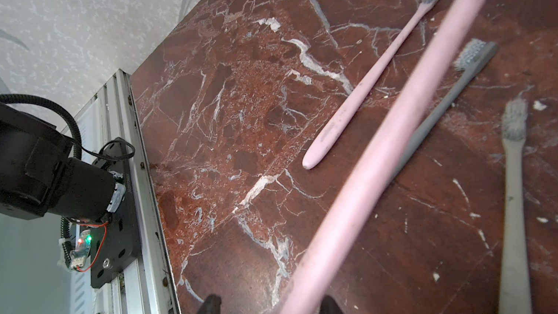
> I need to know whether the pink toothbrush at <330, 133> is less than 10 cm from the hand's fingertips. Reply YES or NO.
NO.
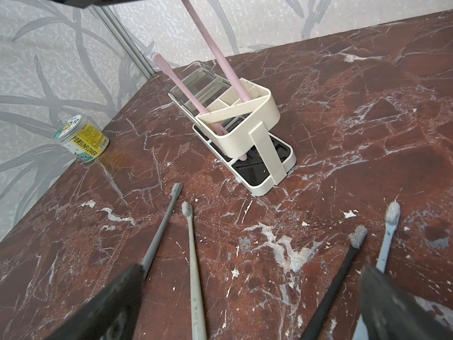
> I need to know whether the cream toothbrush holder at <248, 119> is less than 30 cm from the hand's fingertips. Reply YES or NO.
YES.
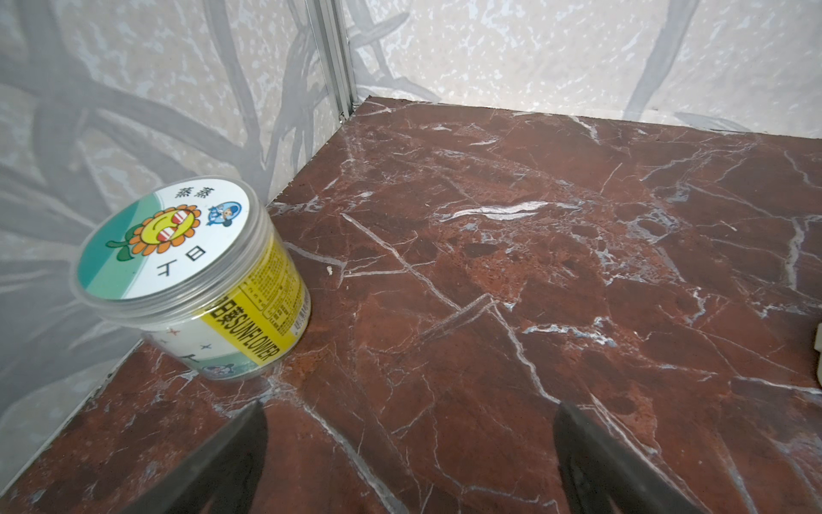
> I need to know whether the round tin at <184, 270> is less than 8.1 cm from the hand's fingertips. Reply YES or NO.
NO.
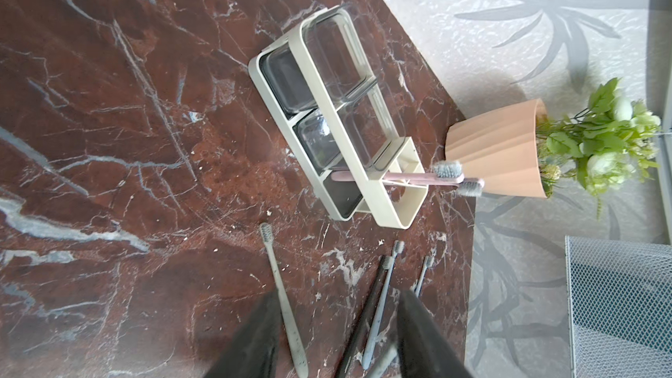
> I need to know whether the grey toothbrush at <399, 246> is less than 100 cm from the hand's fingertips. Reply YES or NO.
YES.
